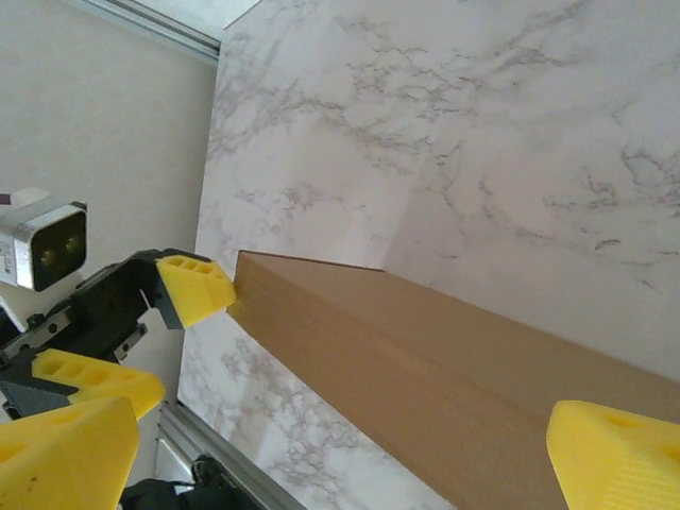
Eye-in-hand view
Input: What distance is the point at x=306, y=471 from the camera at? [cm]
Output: 48 cm.
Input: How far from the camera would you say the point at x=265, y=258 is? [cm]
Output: 30 cm.
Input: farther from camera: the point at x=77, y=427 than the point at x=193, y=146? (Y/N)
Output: N.
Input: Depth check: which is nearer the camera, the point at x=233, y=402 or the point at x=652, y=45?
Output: The point at x=652, y=45.
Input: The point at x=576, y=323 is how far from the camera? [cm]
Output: 28 cm.
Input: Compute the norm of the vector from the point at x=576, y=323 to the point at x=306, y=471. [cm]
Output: 34 cm.
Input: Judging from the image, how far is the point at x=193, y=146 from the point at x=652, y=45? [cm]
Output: 77 cm.
